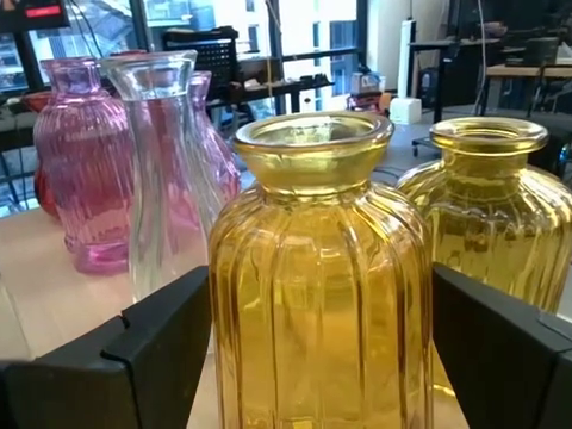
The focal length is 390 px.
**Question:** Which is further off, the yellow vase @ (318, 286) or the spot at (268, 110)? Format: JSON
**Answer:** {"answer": "spot at (268, 110)"}

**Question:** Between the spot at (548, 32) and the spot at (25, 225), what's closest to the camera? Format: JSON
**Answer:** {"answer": "spot at (25, 225)"}

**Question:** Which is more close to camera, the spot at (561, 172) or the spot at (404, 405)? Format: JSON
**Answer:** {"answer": "spot at (404, 405)"}

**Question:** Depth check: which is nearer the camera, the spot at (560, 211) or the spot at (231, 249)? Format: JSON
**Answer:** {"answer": "spot at (231, 249)"}

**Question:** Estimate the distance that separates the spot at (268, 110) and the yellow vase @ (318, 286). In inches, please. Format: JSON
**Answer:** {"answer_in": 151.0}

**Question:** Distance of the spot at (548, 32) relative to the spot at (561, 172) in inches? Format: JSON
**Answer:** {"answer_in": 36.4}

